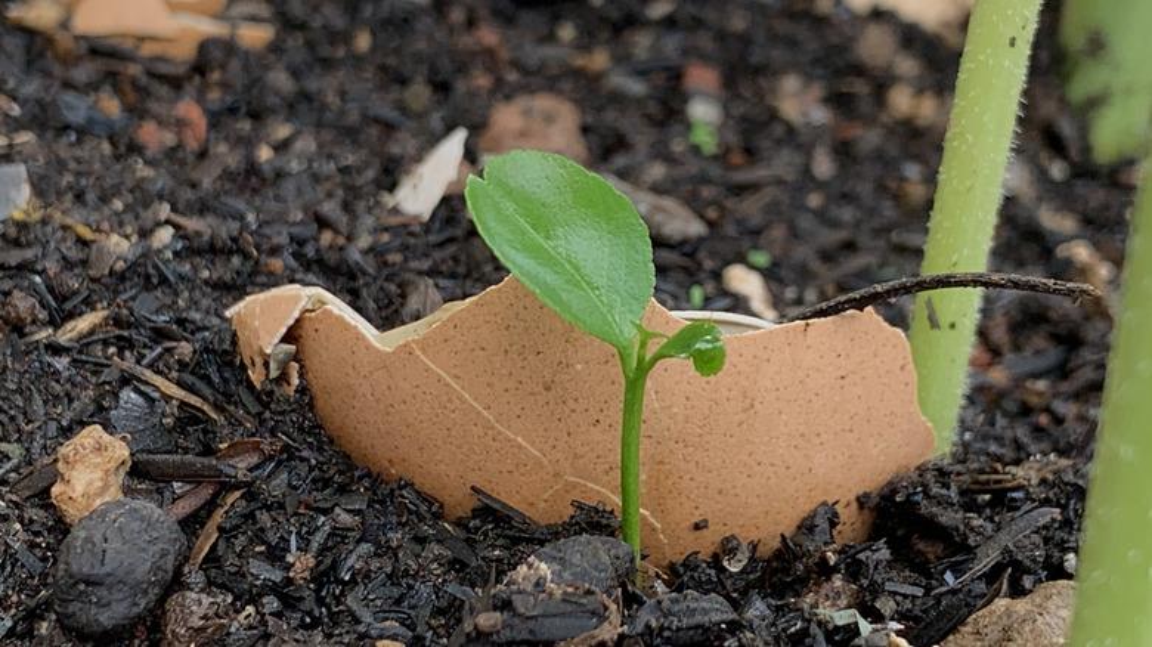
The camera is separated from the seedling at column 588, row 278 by fourteen centimetres.
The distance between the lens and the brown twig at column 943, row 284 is sixteen centimetres.
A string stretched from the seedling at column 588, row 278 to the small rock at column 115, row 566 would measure four centimetres.
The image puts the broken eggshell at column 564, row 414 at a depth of sixteen centimetres.
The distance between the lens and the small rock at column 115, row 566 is fifteen centimetres.
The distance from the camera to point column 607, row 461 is sixteen centimetres.
